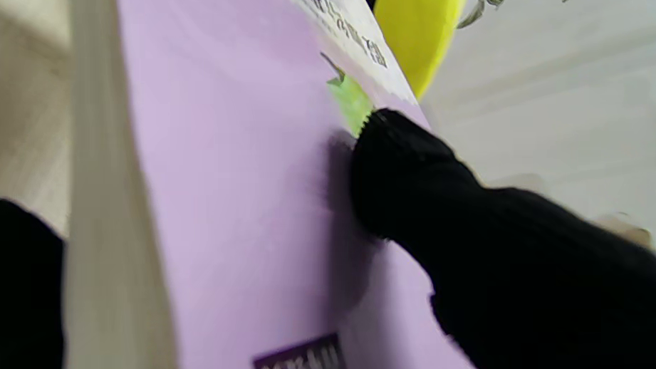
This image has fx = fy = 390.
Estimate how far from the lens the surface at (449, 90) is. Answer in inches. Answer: The estimated depth of the surface at (449, 90) from the camera is 31.5 inches.
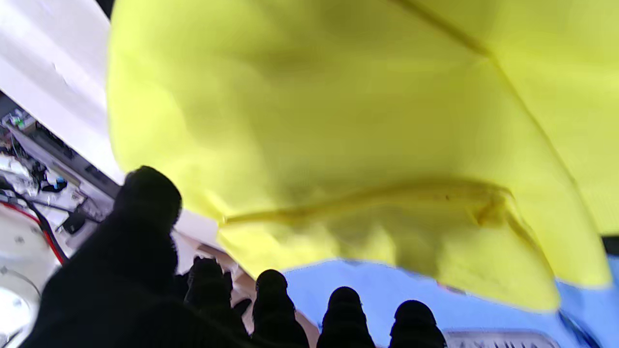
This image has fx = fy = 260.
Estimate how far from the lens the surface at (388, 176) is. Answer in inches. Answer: The estimated depth of the surface at (388, 176) from the camera is 4.9 inches.
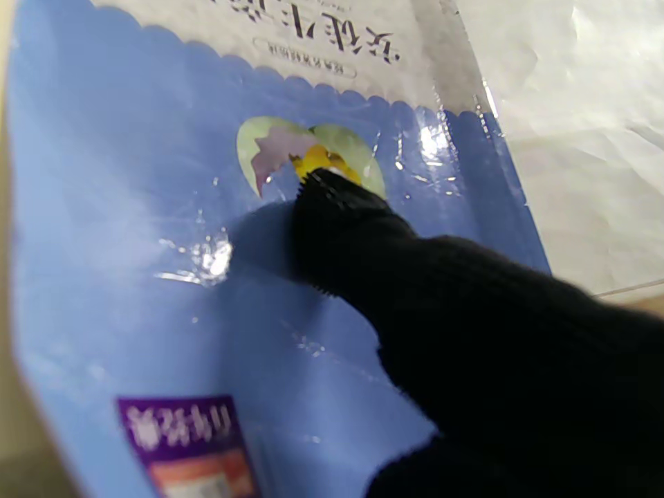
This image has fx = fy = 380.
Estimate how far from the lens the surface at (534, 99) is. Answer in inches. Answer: The estimated depth of the surface at (534, 99) from the camera is 23.6 inches.
